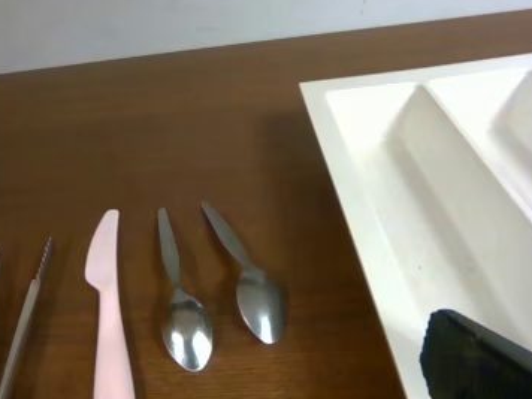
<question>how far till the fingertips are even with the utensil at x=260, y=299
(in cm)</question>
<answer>14.7 centimetres.</answer>
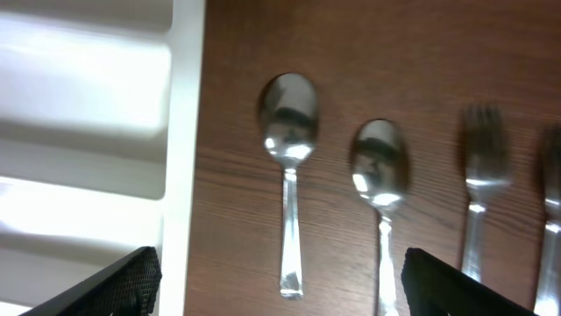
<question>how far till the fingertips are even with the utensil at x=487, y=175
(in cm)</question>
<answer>11.5 centimetres.</answer>
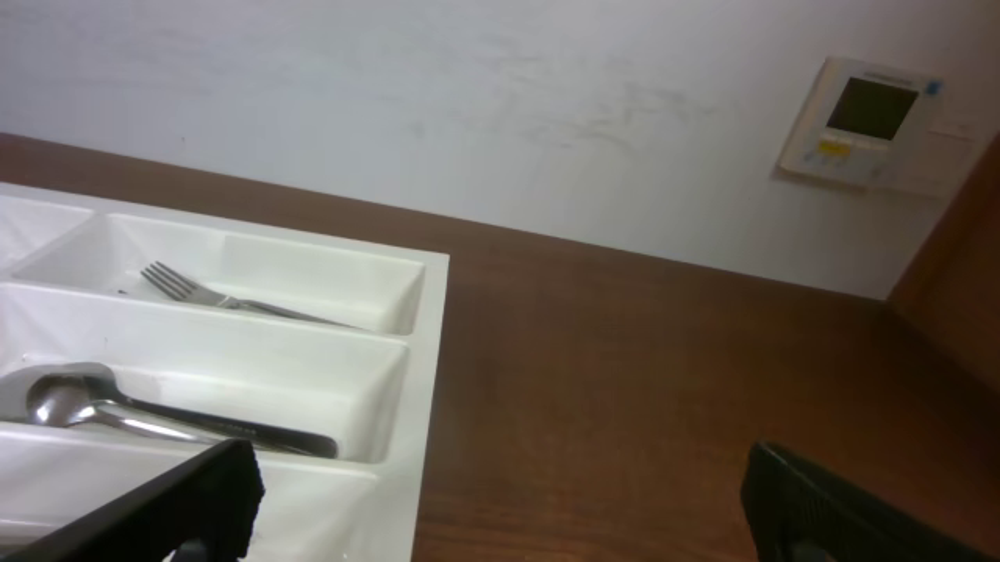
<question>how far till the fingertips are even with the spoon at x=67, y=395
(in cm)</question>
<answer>14.4 centimetres.</answer>
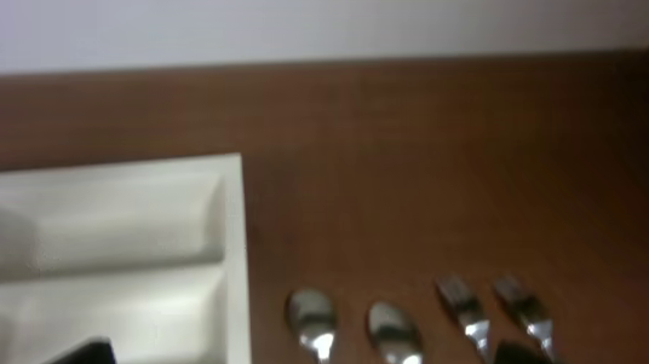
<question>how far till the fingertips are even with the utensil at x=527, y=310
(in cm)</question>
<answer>22.4 centimetres.</answer>
